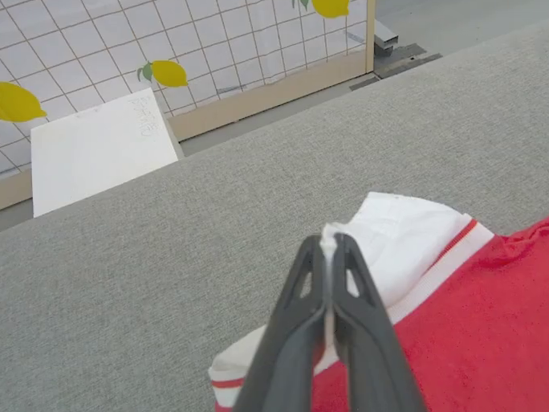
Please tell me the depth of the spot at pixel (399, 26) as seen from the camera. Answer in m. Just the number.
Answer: 1.001
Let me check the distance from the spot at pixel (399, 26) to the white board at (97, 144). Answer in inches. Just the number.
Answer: 31.0
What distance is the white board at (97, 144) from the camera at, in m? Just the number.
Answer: 0.674
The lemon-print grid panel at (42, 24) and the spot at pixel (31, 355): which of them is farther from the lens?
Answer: lemon-print grid panel at (42, 24)
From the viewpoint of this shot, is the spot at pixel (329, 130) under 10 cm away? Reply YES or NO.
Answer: NO.
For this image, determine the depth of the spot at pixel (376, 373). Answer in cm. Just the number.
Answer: 6.4
